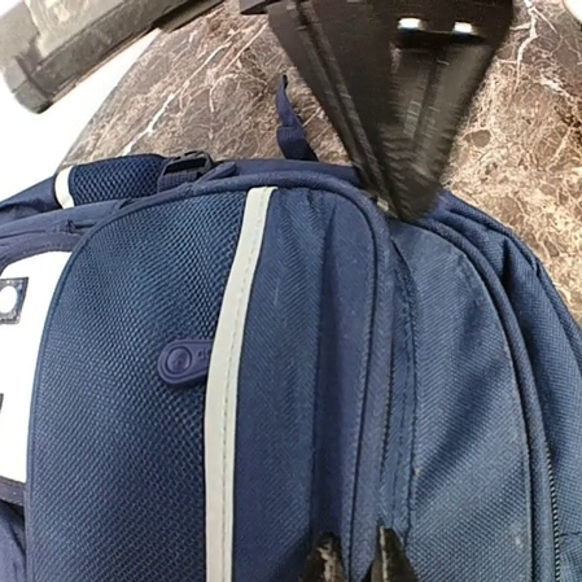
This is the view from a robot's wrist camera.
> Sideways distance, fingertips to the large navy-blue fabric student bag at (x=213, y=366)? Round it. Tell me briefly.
0.04 metres left, approximately.
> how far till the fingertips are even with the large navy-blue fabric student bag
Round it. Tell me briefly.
0.05 metres more.
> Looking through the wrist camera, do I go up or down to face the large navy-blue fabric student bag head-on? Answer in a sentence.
Shift up, then it points at the large navy-blue fabric student bag.
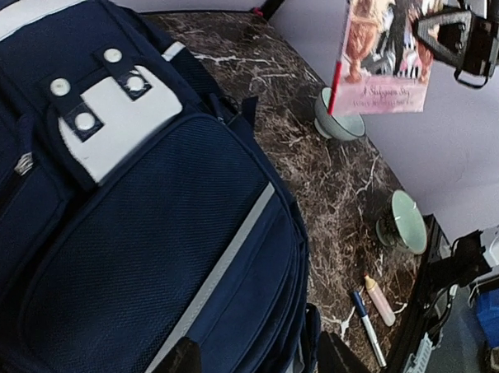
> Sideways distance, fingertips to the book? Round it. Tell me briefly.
0.11 metres right, approximately.
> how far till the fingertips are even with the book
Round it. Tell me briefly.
0.18 metres more.
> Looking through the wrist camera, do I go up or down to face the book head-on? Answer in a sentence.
Shift up, then it points at the book.
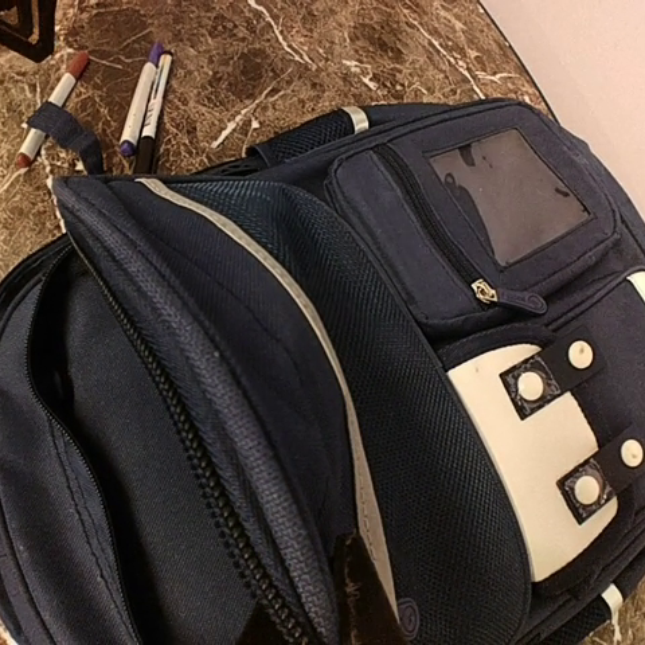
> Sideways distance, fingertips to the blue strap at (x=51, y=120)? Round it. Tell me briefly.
0.20 metres left, approximately.
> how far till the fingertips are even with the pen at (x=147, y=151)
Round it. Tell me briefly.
0.27 metres more.
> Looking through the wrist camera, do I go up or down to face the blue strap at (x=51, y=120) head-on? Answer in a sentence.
Shift up, then it points at the blue strap at (x=51, y=120).
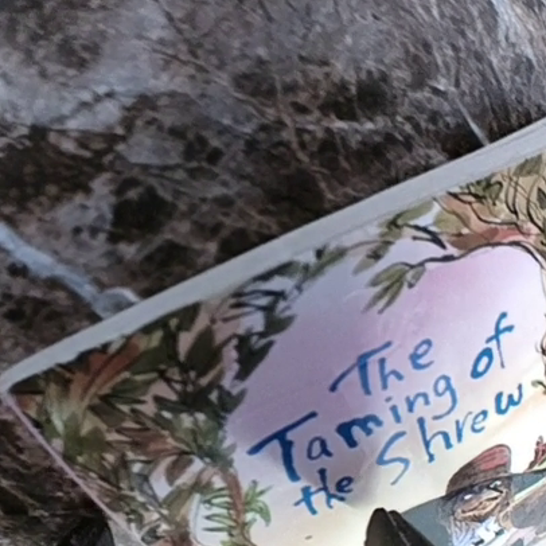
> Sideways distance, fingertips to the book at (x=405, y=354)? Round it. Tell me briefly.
0.03 metres right, approximately.
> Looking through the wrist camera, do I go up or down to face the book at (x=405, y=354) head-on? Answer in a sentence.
Shift up, then it points at the book at (x=405, y=354).
